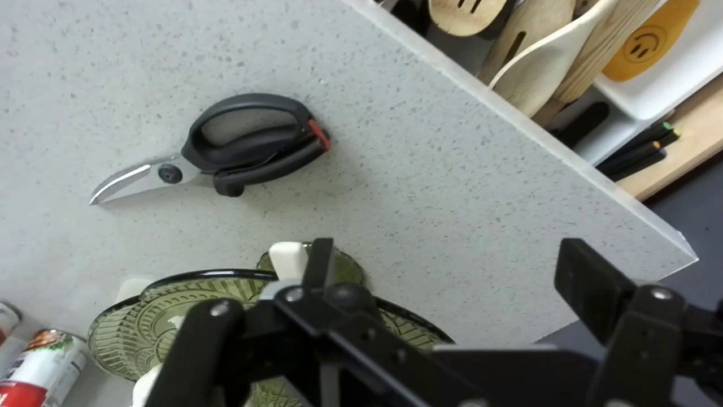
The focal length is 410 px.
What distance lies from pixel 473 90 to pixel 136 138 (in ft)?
0.87

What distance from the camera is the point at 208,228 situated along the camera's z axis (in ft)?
1.30

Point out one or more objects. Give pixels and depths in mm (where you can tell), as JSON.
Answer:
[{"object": "white-handled utensil", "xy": [287, 260], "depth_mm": 221}, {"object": "green glass stand", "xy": [211, 288]}]

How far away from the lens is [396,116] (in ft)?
1.00

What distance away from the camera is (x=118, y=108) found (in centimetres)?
31.7

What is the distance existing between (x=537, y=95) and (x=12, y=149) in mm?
453

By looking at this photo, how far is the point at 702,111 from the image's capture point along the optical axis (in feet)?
1.33

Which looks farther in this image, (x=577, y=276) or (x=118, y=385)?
(x=118, y=385)

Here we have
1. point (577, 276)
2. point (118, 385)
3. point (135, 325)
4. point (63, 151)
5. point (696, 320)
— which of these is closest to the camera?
point (696, 320)

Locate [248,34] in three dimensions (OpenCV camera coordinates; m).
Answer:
(-0.076, -0.112, 0.273)

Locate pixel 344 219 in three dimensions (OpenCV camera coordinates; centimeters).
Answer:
(-1.9, 1.3, 37.9)

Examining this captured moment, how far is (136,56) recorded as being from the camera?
0.946ft

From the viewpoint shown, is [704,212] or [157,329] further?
[704,212]

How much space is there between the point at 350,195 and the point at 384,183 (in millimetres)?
32

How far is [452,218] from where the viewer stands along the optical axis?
1.210 ft

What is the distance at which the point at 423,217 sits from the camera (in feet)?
1.21

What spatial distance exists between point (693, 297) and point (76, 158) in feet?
1.81

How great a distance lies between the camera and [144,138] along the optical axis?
1.094ft
